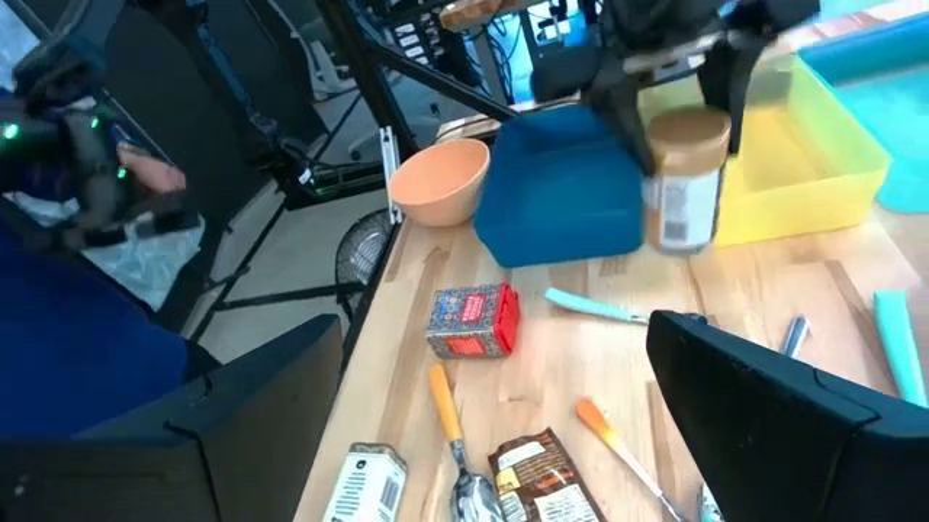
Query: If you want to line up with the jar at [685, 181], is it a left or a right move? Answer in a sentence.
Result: Measured against the claw, the jar at [685, 181] lies right.
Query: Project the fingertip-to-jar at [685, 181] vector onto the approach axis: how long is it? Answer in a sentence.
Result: Measured along the approach axis, the fingertips are short of the jar at [685, 181] by 23.4 cm.
